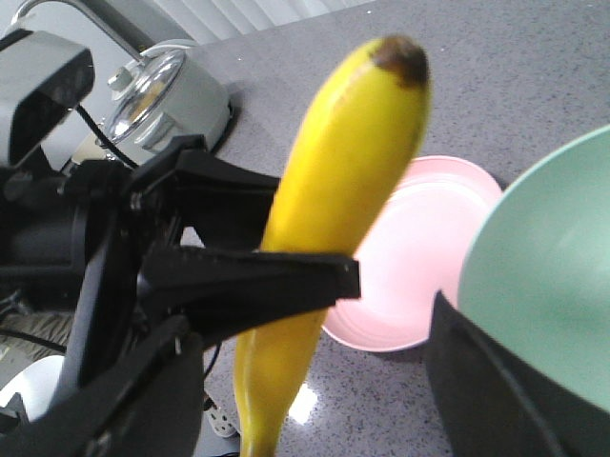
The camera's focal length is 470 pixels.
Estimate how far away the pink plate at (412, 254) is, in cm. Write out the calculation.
Real span ≈ 18.9 cm
Edge pixels: (371, 350), (462, 159)
Span in pixels = √((462 - 371)² + (350 - 159)²) = 212 px
Distance from the camera = focal length · real span / span in pixels = 470 · 18.9 / 212 = 41.9 cm
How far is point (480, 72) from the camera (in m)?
0.524
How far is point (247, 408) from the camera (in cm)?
20.1
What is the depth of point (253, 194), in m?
0.219
